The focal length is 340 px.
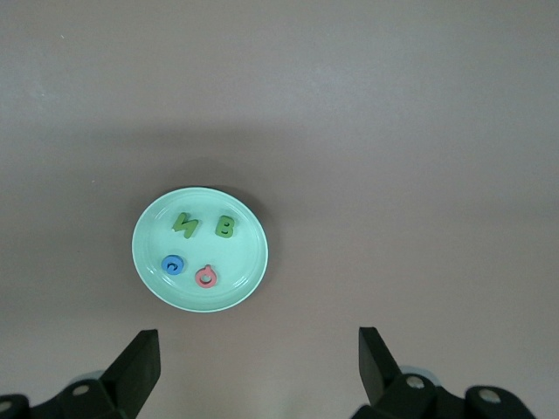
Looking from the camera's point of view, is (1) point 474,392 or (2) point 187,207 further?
(2) point 187,207

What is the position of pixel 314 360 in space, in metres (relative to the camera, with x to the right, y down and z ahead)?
(0.058, 0.260, 0.582)

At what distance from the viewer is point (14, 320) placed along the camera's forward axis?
549 mm

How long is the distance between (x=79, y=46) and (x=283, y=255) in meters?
0.401

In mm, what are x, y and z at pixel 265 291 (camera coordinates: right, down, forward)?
(-26, 130, 543)

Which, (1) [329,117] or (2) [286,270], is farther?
(2) [286,270]

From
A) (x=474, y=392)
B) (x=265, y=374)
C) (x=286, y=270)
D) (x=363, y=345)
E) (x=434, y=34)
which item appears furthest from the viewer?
(x=265, y=374)

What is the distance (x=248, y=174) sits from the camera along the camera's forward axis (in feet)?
1.608

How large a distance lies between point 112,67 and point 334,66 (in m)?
0.296

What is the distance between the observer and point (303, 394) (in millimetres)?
602

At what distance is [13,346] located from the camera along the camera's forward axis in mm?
563

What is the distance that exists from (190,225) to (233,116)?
0.170 meters

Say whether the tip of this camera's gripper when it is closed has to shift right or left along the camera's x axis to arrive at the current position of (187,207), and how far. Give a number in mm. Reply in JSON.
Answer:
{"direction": "left", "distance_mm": 128}

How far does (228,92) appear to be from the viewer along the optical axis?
1.504ft

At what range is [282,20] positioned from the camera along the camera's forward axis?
43.5cm

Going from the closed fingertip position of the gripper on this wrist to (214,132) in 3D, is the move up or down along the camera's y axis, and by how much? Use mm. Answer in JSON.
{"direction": "up", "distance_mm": 170}

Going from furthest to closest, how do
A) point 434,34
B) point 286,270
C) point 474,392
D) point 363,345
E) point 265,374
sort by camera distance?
point 265,374
point 286,270
point 434,34
point 363,345
point 474,392

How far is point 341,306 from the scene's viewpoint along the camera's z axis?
0.553 m

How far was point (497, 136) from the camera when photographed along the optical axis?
481 mm

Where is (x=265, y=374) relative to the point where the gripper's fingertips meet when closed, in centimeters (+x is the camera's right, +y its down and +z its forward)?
(-1.8, 22.5, 42.4)

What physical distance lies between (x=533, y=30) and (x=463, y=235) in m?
0.292

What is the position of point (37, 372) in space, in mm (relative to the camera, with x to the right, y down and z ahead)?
(-422, 279, 578)

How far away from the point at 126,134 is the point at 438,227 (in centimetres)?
48.1

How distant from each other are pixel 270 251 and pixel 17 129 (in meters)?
0.396

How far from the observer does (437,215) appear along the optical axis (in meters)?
0.513

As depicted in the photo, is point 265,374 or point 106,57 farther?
point 265,374

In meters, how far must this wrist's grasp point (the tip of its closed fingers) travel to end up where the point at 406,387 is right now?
0.079
